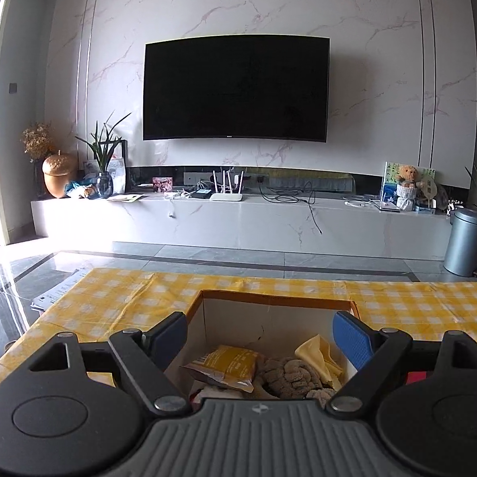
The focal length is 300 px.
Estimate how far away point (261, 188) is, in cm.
198.3
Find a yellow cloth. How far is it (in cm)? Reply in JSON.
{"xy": [319, 356], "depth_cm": 36.7}
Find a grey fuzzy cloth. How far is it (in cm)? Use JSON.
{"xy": [290, 377], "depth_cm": 32.3}
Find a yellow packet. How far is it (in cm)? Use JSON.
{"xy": [224, 364], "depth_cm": 33.0}
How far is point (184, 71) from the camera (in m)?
1.628
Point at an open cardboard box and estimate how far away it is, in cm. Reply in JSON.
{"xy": [274, 298], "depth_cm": 39.2}
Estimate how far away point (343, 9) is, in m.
1.473
